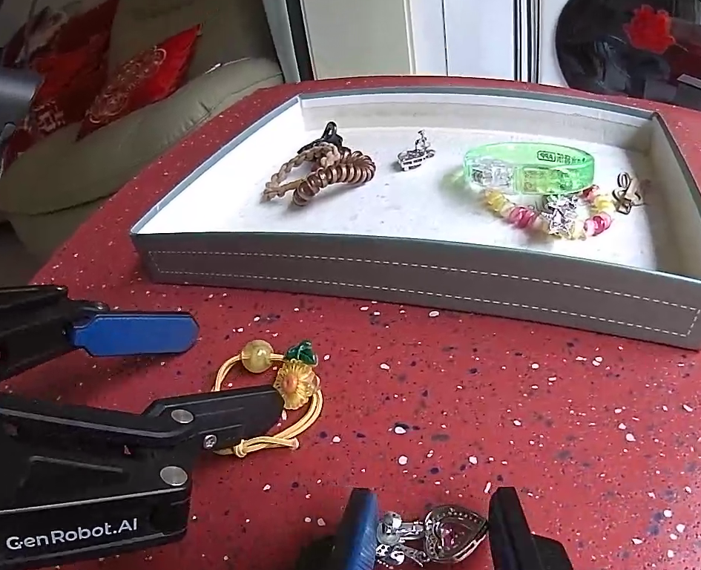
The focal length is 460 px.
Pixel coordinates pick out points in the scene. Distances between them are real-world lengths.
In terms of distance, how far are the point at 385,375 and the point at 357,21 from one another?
3.412 ft

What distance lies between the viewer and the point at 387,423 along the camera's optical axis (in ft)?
0.514

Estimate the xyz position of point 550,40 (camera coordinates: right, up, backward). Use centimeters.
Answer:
(48.5, 69.4, -102.6)

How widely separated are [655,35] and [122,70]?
1.605m

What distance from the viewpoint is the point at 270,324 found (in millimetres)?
211

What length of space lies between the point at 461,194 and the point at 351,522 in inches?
8.20

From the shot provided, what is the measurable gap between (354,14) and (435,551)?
3.658 feet

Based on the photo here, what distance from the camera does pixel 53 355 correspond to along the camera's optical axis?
157 millimetres

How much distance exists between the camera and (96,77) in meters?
1.555

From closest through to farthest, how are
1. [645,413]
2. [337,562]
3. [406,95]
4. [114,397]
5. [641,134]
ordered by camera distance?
[337,562]
[645,413]
[114,397]
[641,134]
[406,95]

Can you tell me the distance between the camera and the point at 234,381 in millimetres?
188

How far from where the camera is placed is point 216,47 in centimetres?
132.2

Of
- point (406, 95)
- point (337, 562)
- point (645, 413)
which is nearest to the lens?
point (337, 562)

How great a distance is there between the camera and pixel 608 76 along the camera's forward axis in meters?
1.013

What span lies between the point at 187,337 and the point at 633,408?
195mm

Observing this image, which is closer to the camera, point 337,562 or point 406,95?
point 337,562

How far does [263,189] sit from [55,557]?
270mm

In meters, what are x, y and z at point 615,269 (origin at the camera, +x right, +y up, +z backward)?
(0.094, 0.009, -0.145)

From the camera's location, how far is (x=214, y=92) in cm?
95.9

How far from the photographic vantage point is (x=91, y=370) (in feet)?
0.722

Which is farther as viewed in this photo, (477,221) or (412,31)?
(412,31)

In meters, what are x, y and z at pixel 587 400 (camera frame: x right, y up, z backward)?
(0.086, -0.040, -0.146)

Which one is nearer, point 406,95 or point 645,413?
point 645,413
